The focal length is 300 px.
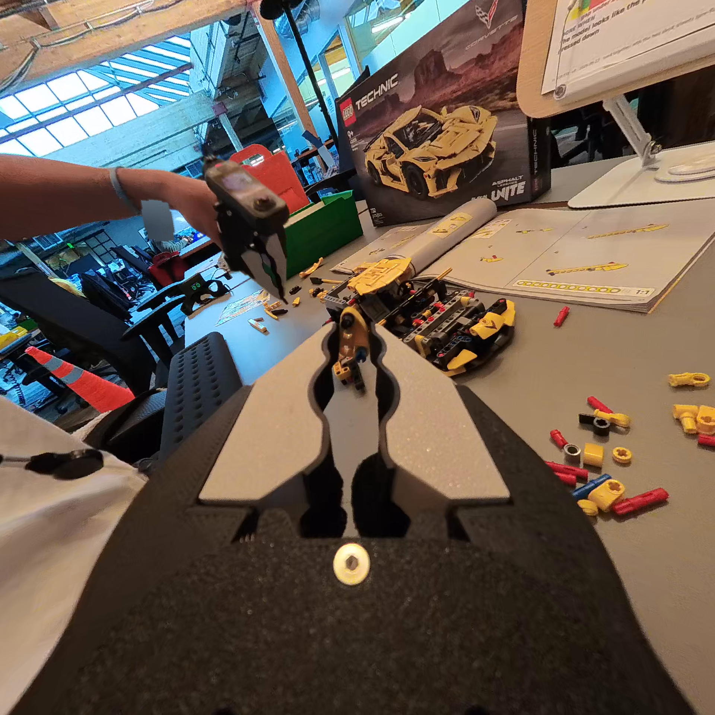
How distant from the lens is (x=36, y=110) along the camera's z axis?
14.889 feet

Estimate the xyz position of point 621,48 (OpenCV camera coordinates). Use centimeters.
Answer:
(25.5, -29.9, 29.0)

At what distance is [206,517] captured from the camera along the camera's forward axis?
6.0 centimetres

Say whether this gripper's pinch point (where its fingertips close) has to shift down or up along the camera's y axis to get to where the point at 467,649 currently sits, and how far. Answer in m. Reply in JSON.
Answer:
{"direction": "down", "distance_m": 0.055}

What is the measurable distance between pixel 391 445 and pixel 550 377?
19.1cm

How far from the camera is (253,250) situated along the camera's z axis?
0.422 meters

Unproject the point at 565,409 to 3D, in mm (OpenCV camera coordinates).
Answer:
(133, 34, 192)

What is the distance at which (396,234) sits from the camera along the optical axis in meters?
0.636

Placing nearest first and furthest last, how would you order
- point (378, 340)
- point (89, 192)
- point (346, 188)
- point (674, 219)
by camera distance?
point (378, 340)
point (674, 219)
point (89, 192)
point (346, 188)

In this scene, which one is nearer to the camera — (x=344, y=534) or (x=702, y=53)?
(x=344, y=534)

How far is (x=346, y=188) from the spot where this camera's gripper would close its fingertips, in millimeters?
1339

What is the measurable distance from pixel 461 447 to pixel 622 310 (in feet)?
0.822

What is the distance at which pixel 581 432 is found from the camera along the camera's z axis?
0.579 feet

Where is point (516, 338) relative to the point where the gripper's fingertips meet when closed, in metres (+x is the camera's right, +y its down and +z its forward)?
(0.138, -0.001, 0.107)

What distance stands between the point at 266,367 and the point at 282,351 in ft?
0.115

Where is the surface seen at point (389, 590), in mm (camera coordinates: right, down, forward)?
(5, 36, 47)

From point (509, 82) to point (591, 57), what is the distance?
122mm

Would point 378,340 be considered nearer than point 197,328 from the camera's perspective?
Yes

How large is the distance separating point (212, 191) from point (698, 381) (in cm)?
50.6

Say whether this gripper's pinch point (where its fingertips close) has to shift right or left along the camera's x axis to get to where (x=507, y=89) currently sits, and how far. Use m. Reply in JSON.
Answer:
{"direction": "right", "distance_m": 0.208}

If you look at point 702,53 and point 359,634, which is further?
point 702,53

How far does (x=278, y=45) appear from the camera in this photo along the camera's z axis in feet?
14.020

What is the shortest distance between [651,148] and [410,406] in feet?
1.831

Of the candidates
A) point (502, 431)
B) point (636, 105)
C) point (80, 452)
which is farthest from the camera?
point (636, 105)

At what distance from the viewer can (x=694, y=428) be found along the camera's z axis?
15.1cm

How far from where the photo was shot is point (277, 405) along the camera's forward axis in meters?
0.087

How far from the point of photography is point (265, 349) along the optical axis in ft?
1.483
